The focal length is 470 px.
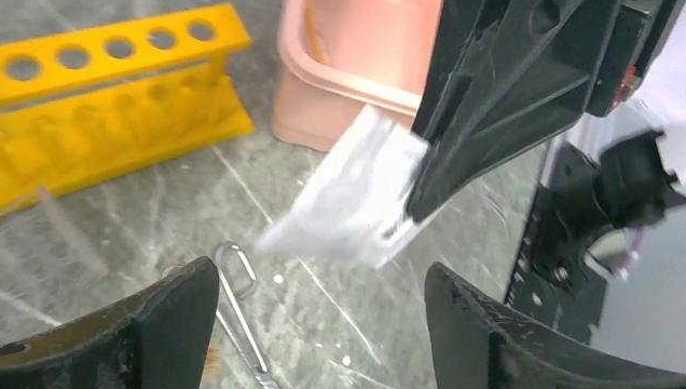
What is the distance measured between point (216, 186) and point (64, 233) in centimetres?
12.7

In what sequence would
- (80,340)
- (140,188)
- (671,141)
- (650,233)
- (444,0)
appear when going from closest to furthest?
(80,340), (444,0), (140,188), (671,141), (650,233)

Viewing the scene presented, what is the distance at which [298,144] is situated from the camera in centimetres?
47.2

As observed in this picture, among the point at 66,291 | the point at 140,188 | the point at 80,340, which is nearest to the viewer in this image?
the point at 80,340

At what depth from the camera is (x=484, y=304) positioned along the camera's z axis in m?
0.10

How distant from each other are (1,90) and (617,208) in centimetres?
54.4

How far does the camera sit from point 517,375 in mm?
73

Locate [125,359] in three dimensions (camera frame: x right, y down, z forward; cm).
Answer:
(-4.0, 3.0, 8.3)

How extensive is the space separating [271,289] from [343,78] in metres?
0.19

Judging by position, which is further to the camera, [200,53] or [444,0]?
[200,53]

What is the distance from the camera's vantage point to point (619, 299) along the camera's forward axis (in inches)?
21.96

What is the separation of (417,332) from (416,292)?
0.127ft

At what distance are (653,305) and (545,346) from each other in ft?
2.04

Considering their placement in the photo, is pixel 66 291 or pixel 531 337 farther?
pixel 66 291

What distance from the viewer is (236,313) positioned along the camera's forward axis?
38.8 cm

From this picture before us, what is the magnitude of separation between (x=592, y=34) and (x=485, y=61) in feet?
0.11

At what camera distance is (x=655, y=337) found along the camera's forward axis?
0.56 m

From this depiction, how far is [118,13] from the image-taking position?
0.45 metres

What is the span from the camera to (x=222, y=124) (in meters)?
0.43

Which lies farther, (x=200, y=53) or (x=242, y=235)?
(x=242, y=235)

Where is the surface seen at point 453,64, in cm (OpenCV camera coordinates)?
(3.6, -4.3, 15.5)

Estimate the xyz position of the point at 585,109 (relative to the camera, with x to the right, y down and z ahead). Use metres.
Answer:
(0.091, -0.032, 0.177)

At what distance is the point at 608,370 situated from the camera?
65 millimetres
